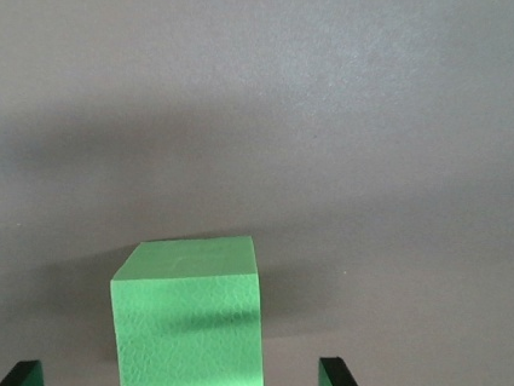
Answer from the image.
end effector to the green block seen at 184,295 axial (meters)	0.03
